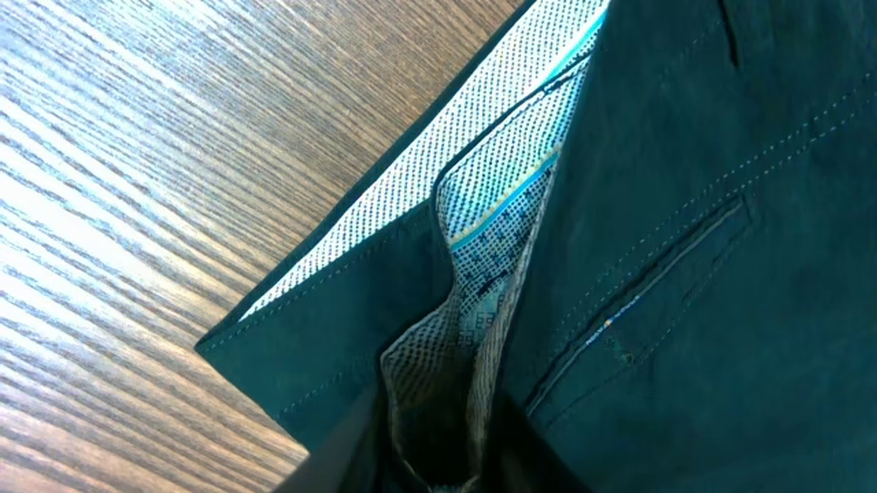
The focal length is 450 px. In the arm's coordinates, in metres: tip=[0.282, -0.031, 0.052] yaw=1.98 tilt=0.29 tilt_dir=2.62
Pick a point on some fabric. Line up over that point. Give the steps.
Fabric: pixel (600, 293)
Going straight down, the gripper lands at: (396, 301)
Offset right in the picture ≈ 0.076 m
Offset up in the picture ≈ -0.003 m
Picture right, in the arm's axes = (cos(yaw), sin(yaw)) = (cos(1.98), sin(1.98)) = (-0.398, 0.917)
Picture up, in the arm's axes = (-sin(yaw), cos(yaw)) = (-0.917, -0.398)
Move = offset right · picture right + offset up · picture up = 0.076 · (-0.398, 0.917) + (-0.003) · (-0.917, -0.398) = (-0.027, 0.071) m
Target = tip + move = (0.282, -0.031) + (-0.027, 0.071) = (0.255, 0.040) m
Distance to move = √((-0.027)² + 0.071²) = 0.076 m
Lined up already (within 0.02 m)? 0.076 ≥ 0.02, so no
